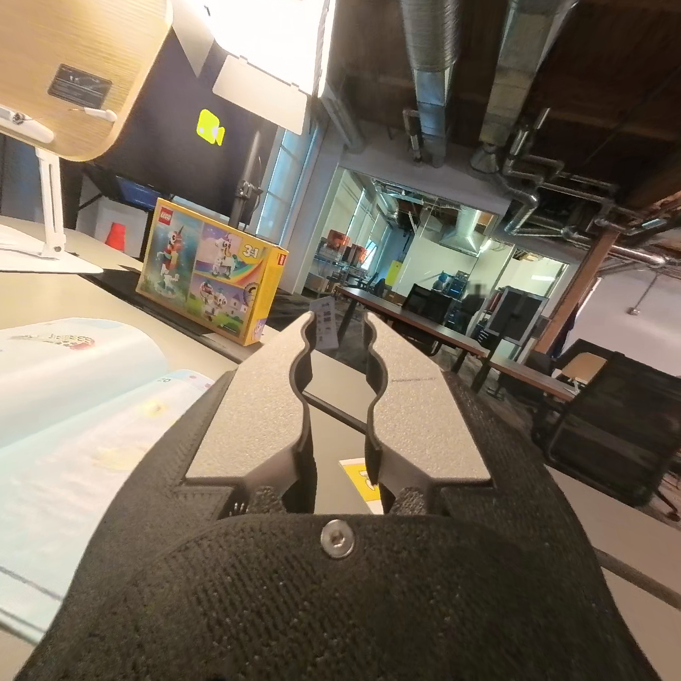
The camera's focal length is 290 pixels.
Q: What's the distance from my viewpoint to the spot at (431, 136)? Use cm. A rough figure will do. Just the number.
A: 361
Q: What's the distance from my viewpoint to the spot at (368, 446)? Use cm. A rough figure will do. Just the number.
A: 7
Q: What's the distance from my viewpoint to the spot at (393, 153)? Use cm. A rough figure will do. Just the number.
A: 465
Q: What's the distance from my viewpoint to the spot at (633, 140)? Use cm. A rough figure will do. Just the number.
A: 315
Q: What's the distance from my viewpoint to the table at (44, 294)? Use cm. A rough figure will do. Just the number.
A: 32
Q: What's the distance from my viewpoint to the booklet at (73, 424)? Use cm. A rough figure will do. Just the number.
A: 18
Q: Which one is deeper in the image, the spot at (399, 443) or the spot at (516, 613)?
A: spot at (399, 443)
